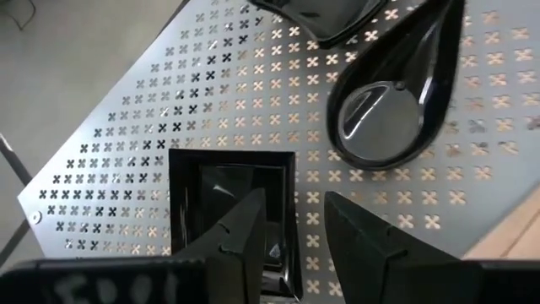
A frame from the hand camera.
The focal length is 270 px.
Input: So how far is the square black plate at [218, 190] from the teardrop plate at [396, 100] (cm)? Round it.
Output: 11
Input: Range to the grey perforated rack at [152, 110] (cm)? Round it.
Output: 22
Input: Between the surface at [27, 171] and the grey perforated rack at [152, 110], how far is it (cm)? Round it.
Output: 191
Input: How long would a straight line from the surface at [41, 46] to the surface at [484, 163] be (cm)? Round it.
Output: 239
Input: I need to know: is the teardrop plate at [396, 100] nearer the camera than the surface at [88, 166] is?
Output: yes
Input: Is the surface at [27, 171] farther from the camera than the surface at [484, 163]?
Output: yes
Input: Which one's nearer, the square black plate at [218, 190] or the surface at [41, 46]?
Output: square black plate at [218, 190]
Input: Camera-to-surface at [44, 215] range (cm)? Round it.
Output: 23
